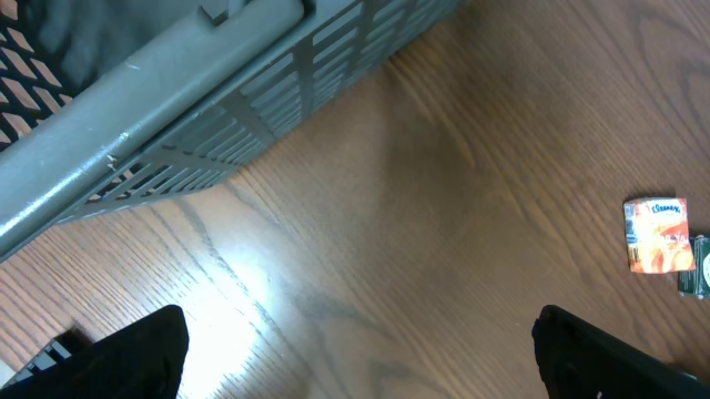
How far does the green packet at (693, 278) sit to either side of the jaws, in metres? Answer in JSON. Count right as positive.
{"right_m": 0.348}

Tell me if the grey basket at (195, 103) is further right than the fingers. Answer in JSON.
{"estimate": false}

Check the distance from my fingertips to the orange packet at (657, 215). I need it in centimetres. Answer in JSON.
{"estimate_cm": 39.7}

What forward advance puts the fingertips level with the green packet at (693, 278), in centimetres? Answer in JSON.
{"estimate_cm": 22.7}

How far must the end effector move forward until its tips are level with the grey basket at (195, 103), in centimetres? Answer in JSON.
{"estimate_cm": 5.6}

